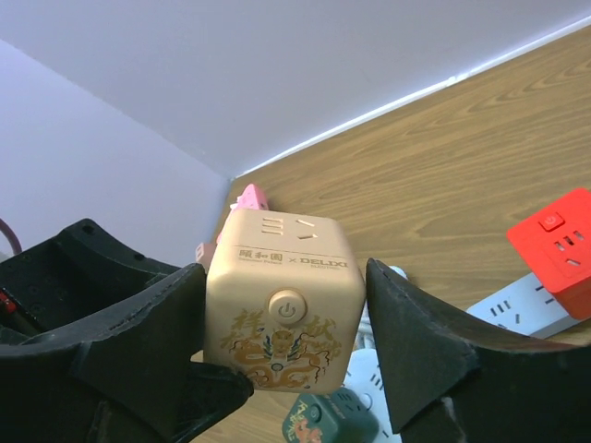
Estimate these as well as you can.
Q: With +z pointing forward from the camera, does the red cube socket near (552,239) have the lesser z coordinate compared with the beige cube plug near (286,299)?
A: no
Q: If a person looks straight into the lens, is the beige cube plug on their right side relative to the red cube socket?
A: yes
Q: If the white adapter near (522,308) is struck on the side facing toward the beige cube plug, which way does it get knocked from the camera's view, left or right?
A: right
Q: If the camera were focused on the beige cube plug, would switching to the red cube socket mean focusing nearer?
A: no
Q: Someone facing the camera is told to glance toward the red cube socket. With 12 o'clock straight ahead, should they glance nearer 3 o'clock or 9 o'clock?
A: 9 o'clock
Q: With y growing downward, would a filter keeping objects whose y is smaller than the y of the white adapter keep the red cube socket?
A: yes
